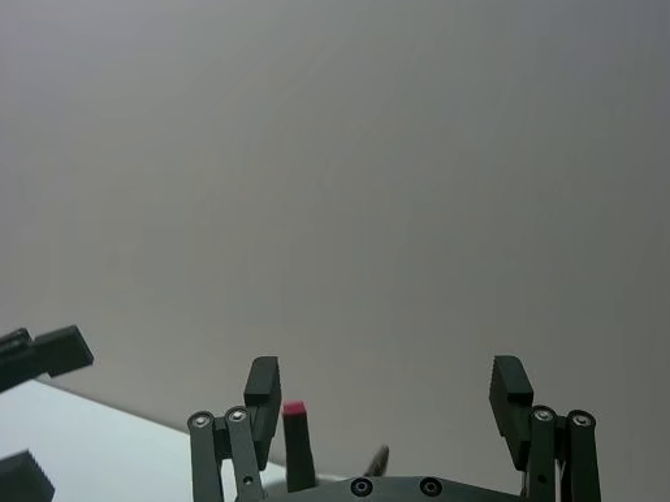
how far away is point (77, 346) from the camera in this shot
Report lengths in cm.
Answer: 22.3
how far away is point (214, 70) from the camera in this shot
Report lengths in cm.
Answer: 44.0
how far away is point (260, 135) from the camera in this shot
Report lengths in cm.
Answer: 42.9
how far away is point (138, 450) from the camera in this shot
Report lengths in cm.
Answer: 51.2
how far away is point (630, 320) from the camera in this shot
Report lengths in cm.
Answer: 31.3
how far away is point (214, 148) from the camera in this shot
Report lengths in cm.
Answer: 45.7
